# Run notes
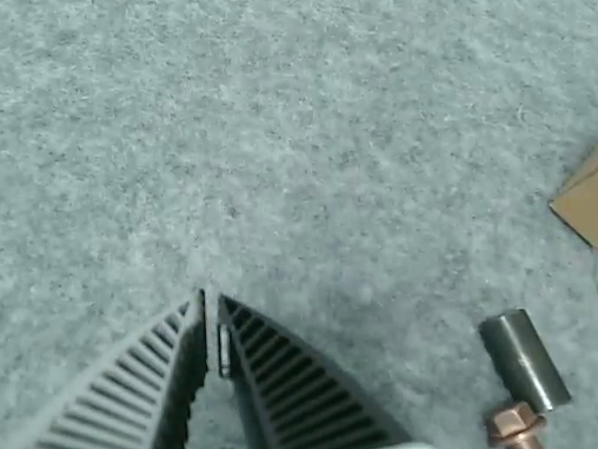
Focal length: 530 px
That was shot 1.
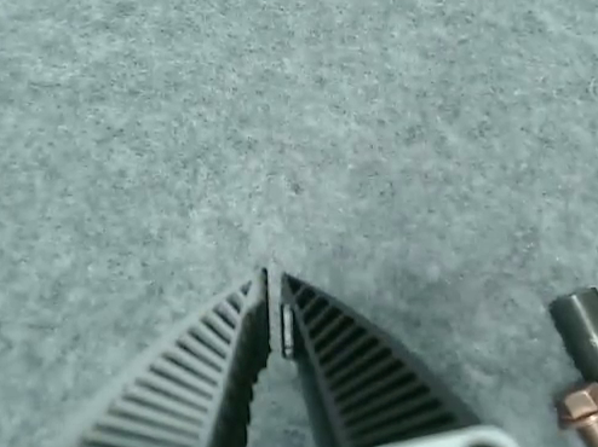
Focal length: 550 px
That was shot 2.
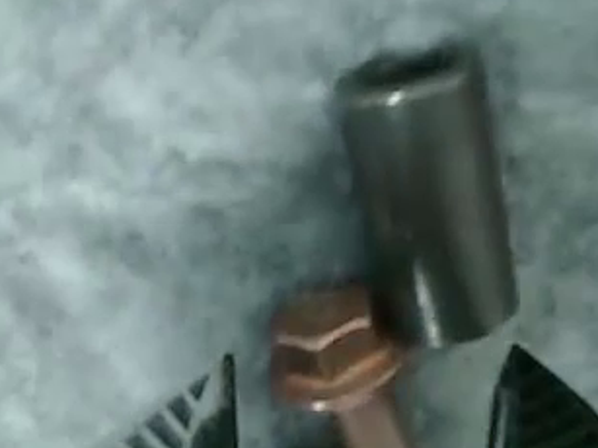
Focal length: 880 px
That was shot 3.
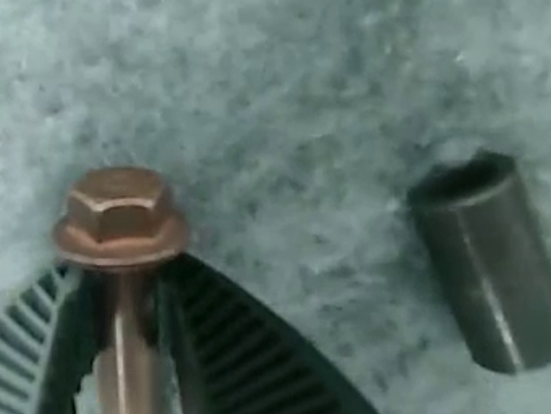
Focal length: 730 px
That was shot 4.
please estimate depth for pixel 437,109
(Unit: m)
0.131 metres.

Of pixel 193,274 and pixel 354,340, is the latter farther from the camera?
Yes.

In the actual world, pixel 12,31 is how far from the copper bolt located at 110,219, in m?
0.035 metres.

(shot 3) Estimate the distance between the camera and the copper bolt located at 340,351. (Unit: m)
0.121 metres.

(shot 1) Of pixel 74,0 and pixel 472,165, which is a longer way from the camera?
Pixel 472,165.

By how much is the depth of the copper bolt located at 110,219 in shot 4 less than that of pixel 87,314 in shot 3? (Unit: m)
0.031 metres.

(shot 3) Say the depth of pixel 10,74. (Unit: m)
0.123 metres.

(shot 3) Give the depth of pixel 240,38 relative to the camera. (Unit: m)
0.120 metres.

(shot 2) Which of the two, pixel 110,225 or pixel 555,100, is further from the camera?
Pixel 555,100.

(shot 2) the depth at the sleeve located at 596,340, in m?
0.171 metres.

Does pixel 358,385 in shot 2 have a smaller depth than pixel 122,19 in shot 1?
Yes.

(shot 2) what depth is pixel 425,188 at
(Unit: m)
0.198 metres.

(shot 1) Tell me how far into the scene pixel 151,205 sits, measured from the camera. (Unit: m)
0.178 metres.

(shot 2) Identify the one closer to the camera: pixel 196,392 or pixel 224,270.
Pixel 196,392.

